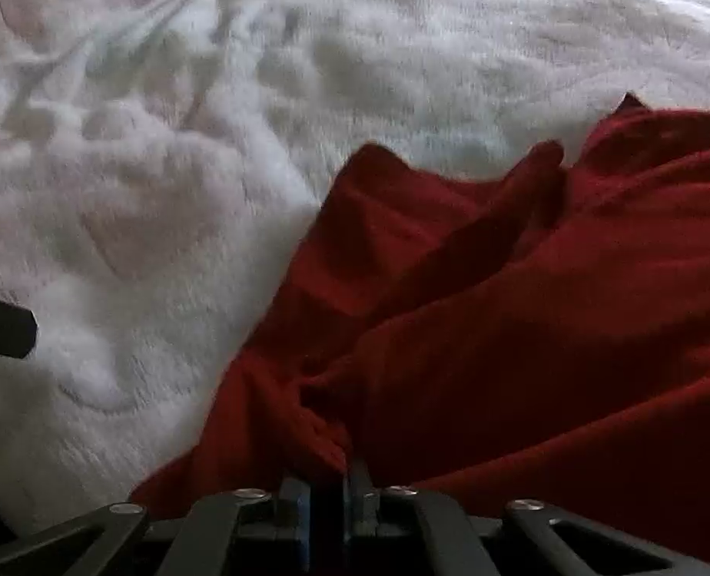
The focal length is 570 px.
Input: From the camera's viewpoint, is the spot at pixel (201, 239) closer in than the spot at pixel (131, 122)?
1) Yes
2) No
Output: 1) Yes
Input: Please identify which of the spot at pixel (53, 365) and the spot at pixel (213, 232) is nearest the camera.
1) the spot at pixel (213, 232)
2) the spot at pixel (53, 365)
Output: 2) the spot at pixel (53, 365)
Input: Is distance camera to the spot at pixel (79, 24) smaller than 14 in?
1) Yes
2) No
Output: 2) No
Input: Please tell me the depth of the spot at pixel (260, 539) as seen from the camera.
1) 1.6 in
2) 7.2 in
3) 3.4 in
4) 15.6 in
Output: 3) 3.4 in
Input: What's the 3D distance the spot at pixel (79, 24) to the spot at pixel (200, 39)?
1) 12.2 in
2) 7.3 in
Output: 2) 7.3 in
